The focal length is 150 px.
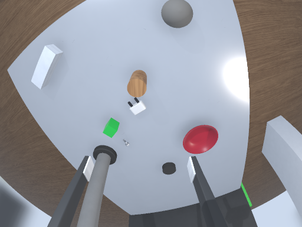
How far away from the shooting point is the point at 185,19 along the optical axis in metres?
0.247

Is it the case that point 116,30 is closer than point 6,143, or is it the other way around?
point 116,30

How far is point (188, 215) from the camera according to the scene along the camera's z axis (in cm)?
71.1

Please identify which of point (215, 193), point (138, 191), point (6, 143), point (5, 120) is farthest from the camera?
point (6, 143)

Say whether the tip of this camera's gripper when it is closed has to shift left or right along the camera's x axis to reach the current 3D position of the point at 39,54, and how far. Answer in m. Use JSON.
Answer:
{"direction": "left", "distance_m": 0.323}

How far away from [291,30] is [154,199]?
1.810 metres

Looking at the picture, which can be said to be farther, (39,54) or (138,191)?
(138,191)

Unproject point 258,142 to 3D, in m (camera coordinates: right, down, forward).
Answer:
(1.312, 0.356, 1.406)

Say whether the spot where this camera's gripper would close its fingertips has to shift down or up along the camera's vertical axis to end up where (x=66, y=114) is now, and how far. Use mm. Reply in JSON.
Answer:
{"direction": "up", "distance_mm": 40}

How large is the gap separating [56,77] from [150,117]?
12.26 inches

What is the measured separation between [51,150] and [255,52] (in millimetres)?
2324

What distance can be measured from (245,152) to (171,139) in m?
0.368

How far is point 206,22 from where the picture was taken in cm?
29.7

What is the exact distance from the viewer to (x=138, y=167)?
554mm

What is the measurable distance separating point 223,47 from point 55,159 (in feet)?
6.517

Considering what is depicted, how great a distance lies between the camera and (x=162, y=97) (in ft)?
1.320

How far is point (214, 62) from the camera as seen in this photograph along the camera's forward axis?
0.352 meters

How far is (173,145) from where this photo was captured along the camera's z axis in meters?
0.494

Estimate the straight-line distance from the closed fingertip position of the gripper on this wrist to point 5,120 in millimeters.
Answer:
2164

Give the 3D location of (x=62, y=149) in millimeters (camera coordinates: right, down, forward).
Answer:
(-364, 146, 507)

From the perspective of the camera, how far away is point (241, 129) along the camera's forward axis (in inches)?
18.40

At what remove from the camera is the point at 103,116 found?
1.415ft

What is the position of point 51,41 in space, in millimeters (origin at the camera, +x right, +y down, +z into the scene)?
(-282, -204, 305)

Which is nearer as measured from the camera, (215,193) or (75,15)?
(75,15)

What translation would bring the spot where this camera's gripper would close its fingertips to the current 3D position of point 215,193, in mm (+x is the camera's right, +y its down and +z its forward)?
(395, 428, 585)

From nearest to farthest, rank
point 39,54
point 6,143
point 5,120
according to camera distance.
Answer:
point 39,54 < point 5,120 < point 6,143

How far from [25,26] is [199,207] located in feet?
6.168
